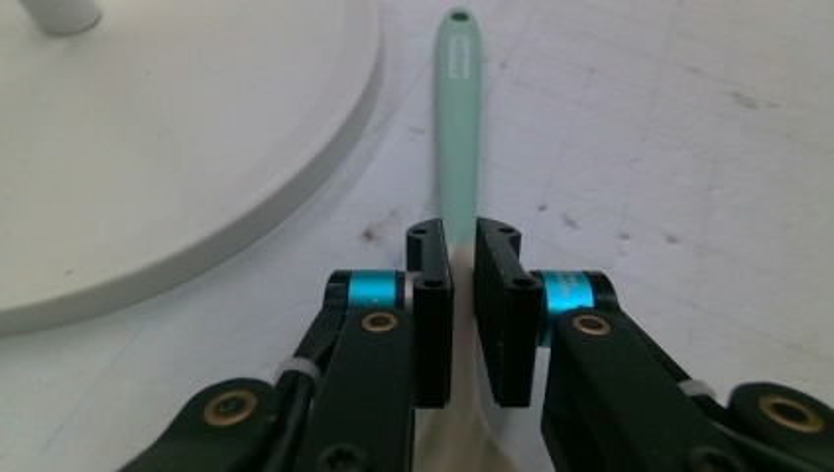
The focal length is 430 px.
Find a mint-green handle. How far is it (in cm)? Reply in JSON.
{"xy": [459, 38], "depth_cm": 16.0}
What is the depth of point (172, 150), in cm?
11.9
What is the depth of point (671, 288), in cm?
11.8
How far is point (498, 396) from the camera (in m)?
0.078
